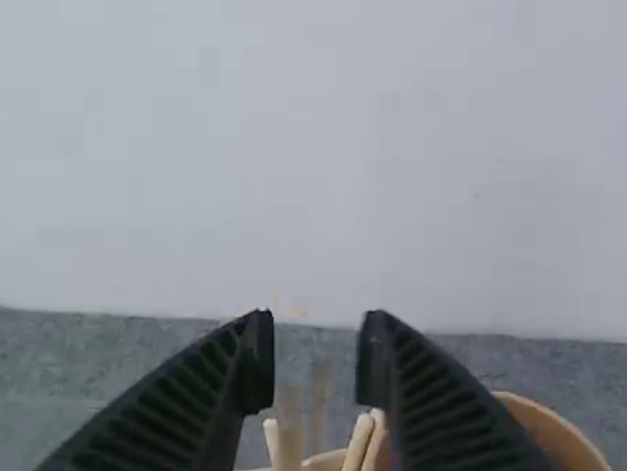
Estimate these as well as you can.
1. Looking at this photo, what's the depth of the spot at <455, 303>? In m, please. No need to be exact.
0.49
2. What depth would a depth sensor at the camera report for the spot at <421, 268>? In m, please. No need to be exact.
0.48
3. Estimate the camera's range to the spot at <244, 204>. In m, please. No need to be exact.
0.47
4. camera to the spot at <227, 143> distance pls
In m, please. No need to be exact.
0.44
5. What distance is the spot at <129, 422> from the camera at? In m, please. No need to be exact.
0.09
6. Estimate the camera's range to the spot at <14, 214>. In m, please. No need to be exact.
0.49
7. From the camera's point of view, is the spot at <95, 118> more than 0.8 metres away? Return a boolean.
False
